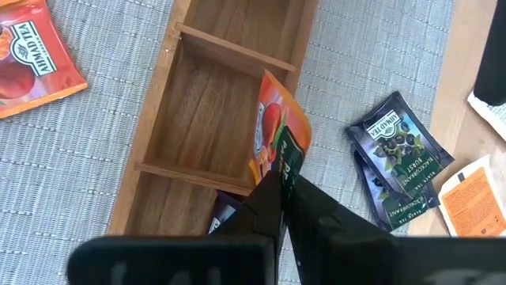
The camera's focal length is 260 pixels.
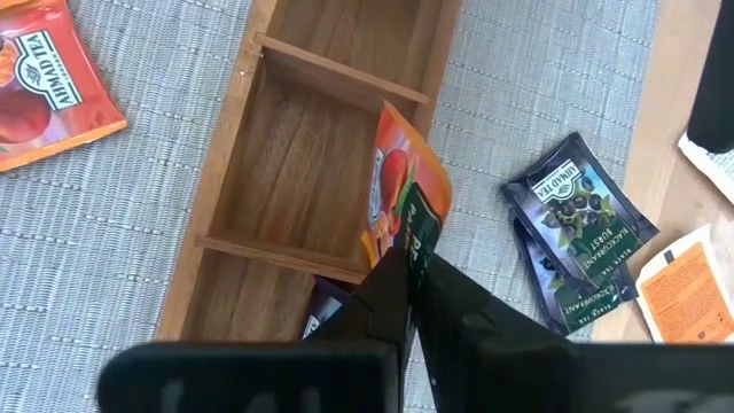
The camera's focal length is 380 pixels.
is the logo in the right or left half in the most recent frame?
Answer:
left
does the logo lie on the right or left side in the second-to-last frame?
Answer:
left
